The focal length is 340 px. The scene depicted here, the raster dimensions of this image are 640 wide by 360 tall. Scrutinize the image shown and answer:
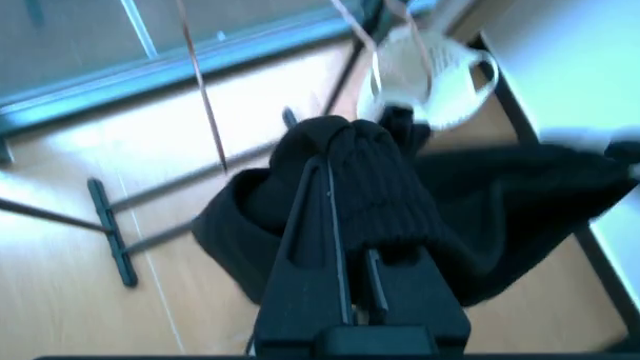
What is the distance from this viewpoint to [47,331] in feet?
3.460

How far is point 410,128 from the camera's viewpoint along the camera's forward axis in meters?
1.141

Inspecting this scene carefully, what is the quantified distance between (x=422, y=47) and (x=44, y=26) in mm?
1171

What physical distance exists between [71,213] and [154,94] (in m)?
0.517

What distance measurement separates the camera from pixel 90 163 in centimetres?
120.6

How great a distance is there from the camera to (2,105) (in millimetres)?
1134

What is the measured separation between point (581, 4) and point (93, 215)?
185.5 centimetres

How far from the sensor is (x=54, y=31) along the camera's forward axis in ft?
3.075

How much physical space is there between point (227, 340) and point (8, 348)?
647mm

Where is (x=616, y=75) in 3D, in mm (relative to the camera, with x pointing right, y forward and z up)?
(1063, 1235, 377)

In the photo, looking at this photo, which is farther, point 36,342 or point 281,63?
point 281,63

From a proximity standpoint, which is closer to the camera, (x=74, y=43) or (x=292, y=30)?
(x=74, y=43)

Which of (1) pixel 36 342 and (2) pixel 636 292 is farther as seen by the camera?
(2) pixel 636 292

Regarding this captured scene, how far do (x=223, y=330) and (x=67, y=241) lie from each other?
60.2 centimetres

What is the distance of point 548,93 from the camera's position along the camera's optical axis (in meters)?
1.451

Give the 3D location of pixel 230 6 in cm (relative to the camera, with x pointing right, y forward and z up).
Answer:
(-30.7, 115.8, 59.1)

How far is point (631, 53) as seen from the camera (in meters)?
1.170

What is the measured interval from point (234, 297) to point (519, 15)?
5.093 feet

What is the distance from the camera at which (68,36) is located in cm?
97.7

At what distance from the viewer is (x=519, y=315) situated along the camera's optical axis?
4.475ft

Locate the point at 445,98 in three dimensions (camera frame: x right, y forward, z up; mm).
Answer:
(499, 1367, 325)
